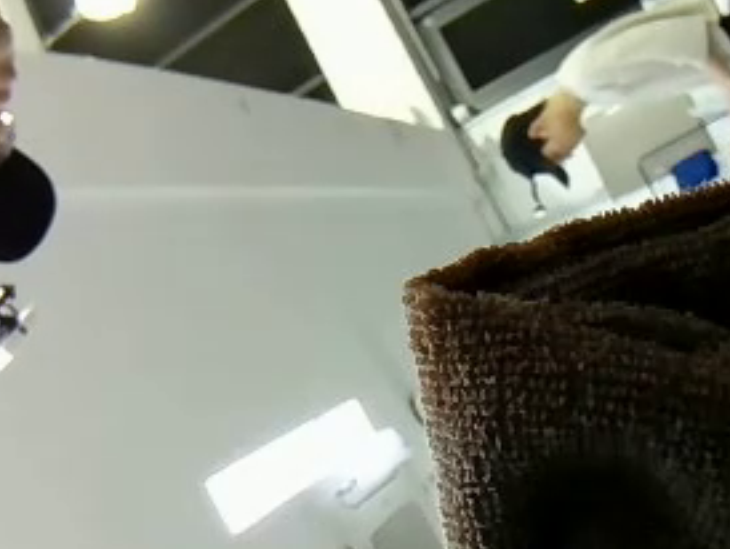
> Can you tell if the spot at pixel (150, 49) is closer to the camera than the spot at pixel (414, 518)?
No.
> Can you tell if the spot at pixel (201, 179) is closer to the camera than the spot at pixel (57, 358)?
No.
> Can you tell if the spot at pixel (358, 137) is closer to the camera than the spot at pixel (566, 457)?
No.
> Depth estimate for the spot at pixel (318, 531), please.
~2.94m.
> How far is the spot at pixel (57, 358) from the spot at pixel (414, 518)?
~1.50m.
